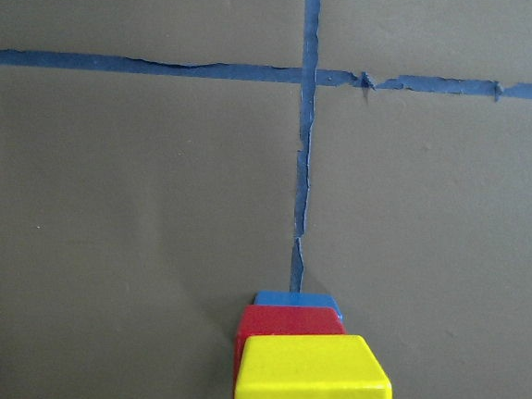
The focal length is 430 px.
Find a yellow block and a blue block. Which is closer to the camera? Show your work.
Yellow block: at (309, 386), depth ≈ 14.1 cm
Blue block: at (266, 298), depth ≈ 27.1 cm
Depths: 14.1 < 27.1
Answer: yellow block
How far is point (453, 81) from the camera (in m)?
0.285
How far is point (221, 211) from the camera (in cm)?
28.2
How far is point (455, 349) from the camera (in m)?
0.297
